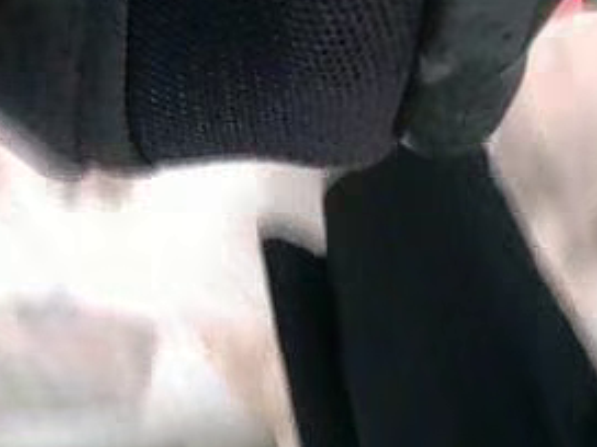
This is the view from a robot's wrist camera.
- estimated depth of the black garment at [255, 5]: 6.7 centimetres
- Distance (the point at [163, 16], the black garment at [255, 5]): 0.9 centimetres
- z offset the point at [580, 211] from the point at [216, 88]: 104.5 centimetres
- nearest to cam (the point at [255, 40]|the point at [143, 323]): the point at [255, 40]
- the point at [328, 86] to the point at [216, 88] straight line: 1.0 centimetres
